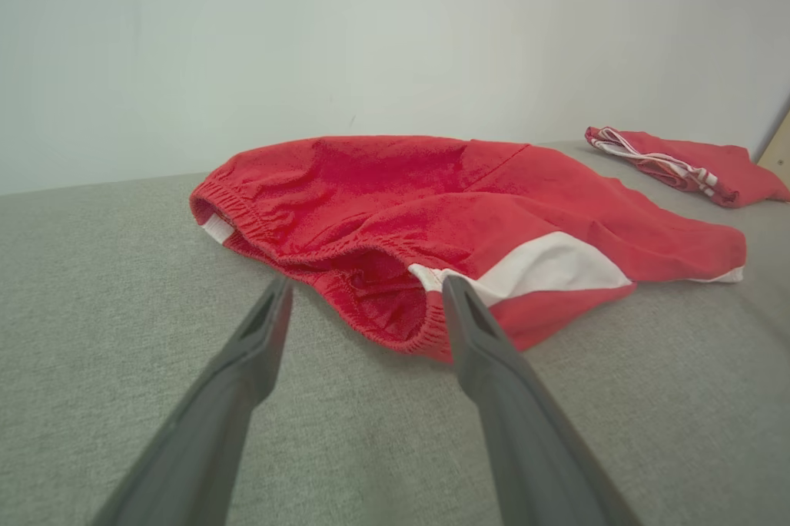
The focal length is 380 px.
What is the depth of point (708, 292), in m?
0.269
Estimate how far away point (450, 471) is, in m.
0.162
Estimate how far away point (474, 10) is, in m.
0.554
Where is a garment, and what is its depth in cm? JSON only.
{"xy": [456, 208], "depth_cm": 22.0}
